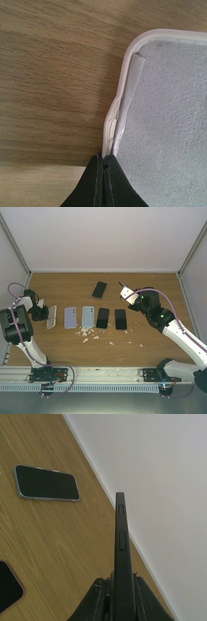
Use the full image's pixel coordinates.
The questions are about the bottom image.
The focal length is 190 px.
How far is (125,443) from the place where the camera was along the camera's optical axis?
1.703 feet

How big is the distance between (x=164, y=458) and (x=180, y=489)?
0.087 m

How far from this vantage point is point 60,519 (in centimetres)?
42.9

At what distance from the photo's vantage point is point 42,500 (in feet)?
1.365

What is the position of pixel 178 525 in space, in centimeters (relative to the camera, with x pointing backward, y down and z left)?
(-50.7, 2.3, -20.6)

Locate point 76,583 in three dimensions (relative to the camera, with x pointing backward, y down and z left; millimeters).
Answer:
(-396, 137, 55)

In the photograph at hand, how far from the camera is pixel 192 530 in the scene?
48.9cm

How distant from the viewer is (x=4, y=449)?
402mm

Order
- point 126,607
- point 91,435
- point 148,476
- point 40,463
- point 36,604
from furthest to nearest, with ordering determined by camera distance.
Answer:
point 91,435, point 148,476, point 40,463, point 36,604, point 126,607

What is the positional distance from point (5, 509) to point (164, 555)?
437 mm

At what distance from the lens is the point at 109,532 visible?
522 millimetres

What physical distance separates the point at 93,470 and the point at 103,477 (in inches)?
1.42

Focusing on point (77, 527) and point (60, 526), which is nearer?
point (60, 526)

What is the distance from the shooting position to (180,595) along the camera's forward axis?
57.5 cm

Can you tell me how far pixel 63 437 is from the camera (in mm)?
538

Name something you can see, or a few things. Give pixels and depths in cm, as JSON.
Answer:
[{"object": "black phone", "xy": [122, 546], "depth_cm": 10.1}]

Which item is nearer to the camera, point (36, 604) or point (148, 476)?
point (36, 604)

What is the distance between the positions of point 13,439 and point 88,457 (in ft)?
0.748
